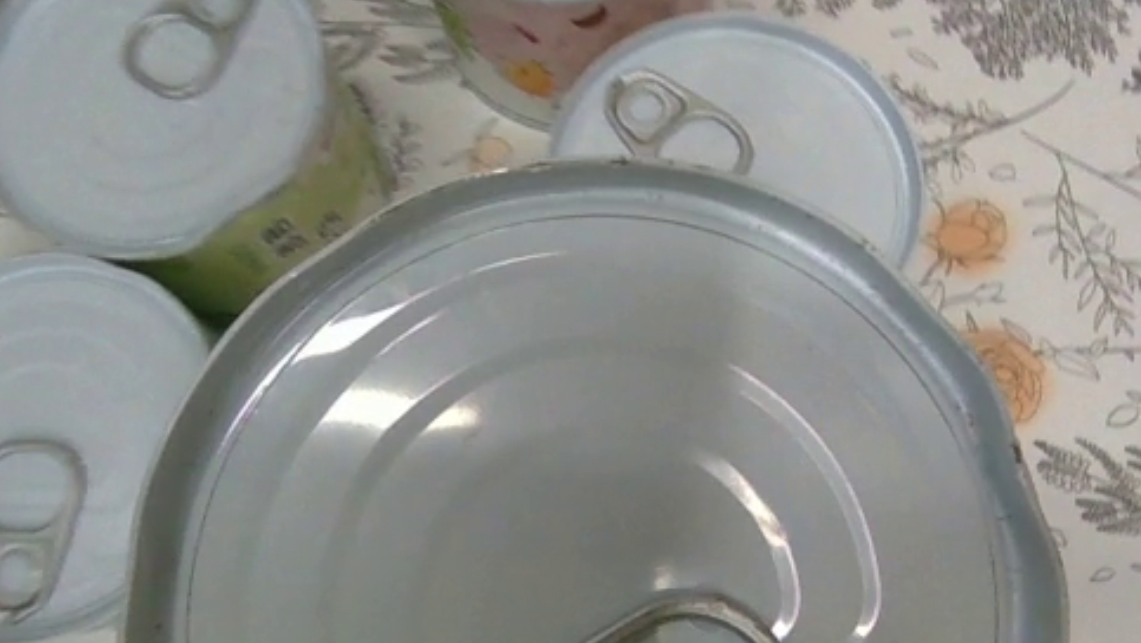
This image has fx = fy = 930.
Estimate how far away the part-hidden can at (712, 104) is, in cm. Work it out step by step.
Physical size ≈ 6.9 cm
Opposite edges: (592, 66), (920, 172)
Size in pixels = √((920 - 592)² + (172 - 66)²) = 345 px
Depth = focal length × physical size / size in pixels = 930 × 6.9 / 345 = 18.6 cm
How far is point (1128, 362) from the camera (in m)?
0.235
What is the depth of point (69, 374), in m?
0.174
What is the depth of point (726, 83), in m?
0.187
